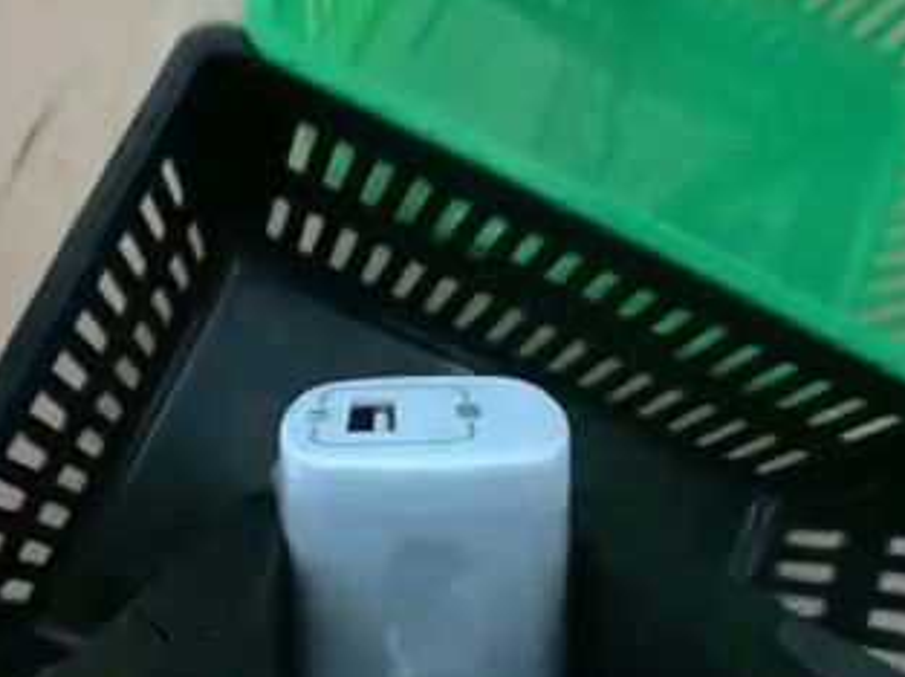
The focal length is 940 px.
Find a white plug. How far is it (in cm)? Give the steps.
Pixel: (423, 458)
Endpoints: (293, 556), (565, 556)
Apparent size = 565 - 293 = 272 px
Actual size ~ 2.5 cm
Depth = focal length * actual size / apparent size = 940 * 2.5 / 272 = 8.6 cm
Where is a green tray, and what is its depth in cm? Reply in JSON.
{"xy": [808, 47], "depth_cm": 22.0}
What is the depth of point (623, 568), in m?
0.083
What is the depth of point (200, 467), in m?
0.178
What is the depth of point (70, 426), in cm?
14.7
